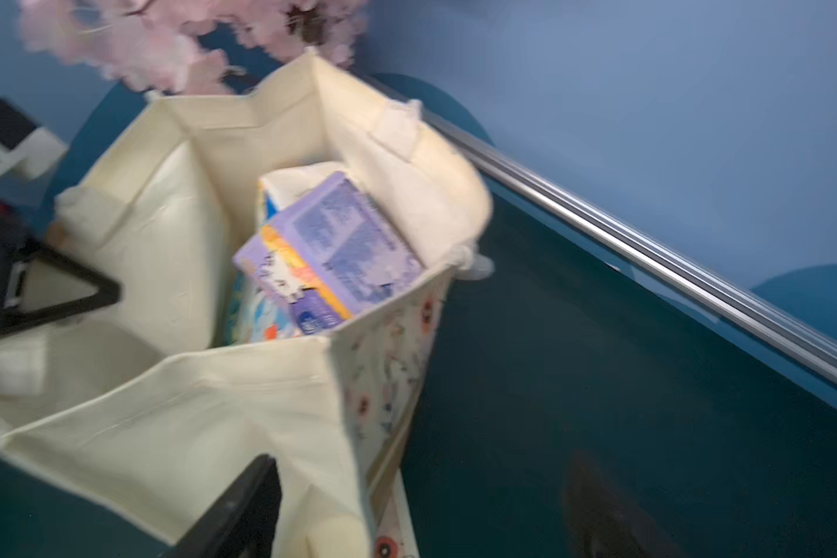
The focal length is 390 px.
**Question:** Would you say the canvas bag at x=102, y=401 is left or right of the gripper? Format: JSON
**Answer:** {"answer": "left"}

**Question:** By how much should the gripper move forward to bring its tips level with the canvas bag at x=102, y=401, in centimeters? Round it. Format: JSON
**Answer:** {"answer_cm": 8}

